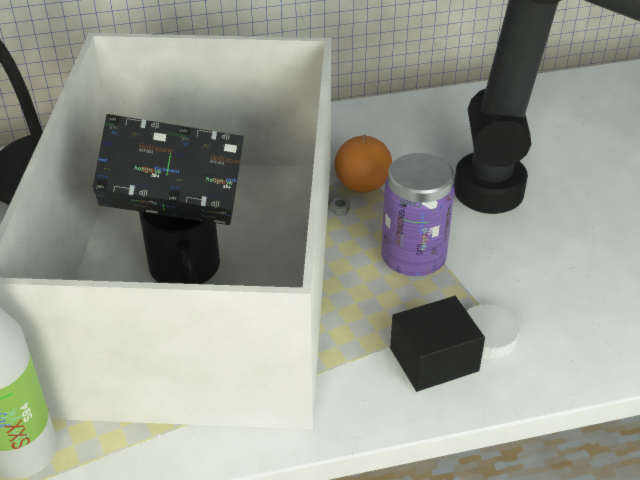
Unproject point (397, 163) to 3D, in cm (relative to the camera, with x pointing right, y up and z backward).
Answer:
(7.6, 7.5, -91.9)

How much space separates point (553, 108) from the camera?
119.2 centimetres

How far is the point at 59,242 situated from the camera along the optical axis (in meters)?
0.904

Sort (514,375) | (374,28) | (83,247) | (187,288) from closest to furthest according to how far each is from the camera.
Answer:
(187,288) < (514,375) < (83,247) < (374,28)

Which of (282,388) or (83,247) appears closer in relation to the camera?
(282,388)

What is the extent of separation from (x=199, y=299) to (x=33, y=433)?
186mm

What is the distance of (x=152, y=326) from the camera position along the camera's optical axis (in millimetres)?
743

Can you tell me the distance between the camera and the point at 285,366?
0.768 m

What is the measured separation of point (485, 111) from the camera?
0.978 meters

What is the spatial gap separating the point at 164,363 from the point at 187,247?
155mm

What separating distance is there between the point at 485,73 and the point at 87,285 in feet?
2.861

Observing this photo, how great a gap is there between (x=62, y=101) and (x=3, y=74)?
14.98 inches

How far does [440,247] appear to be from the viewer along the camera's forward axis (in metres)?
0.942

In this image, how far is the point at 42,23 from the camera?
120.0cm

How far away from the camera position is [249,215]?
1034mm

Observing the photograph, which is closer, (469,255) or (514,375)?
(514,375)

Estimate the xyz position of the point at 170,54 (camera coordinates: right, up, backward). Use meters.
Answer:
(-0.161, 0.200, -1.006)

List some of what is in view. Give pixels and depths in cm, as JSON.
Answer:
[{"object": "jar", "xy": [417, 214], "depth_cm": 90.2}, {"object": "mug", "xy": [180, 248], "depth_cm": 89.9}]
